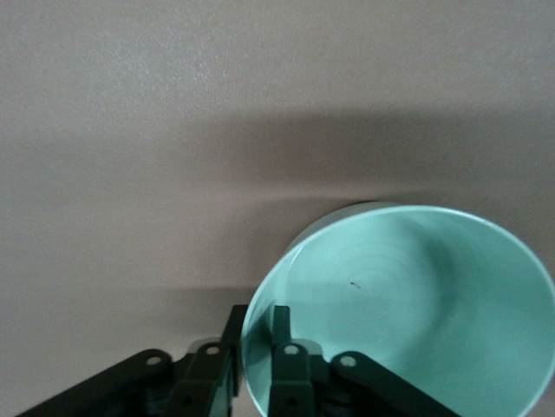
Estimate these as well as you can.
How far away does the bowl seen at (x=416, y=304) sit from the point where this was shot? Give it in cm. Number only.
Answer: 16.8
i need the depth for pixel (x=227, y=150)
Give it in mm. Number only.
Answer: 147
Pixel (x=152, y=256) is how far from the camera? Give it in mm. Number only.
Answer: 163
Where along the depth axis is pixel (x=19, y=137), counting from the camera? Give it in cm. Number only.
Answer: 14.6
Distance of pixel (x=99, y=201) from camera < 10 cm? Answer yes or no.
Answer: No
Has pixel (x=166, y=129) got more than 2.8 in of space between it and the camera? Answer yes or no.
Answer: Yes
